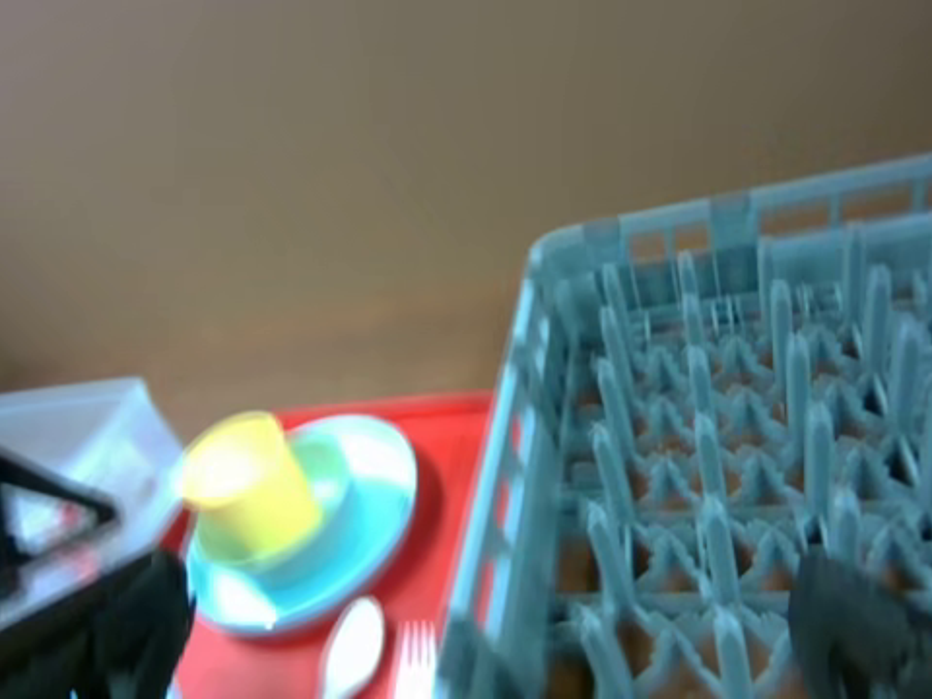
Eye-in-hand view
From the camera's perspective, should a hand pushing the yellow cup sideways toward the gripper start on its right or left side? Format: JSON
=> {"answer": "left"}
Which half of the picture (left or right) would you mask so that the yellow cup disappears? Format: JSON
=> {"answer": "left"}
